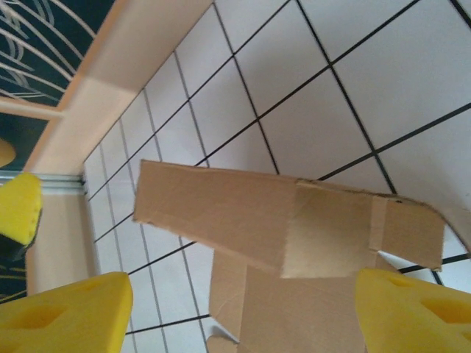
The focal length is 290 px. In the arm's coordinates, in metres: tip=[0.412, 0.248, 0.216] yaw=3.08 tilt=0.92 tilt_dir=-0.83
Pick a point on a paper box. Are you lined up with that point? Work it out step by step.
Paper box: at (291, 227)
Spot straight below the gripper: (361, 253)
Offset right in the picture ~ -0.013 m
Offset up in the picture ~ 0.016 m
Picture right, in the arm's axes = (cos(yaw), sin(yaw)) = (cos(3.08), sin(3.08)) = (-0.998, 0.062)
Picture up, in the arm's axes = (-sin(yaw), cos(yaw)) = (-0.062, -0.998)
Move = offset right * picture right + offset up * picture up = -0.013 * (-0.998, 0.062) + 0.016 * (-0.062, -0.998) = (0.012, -0.017) m
New position = tip + move = (0.412, 0.248) + (0.012, -0.017) = (0.424, 0.231) m
Distance to move = sqrt(0.012**2 + (-0.017)**2) = 0.021 m
Lined up (within 0.02 m)? 0.021 >= 0.02, so no
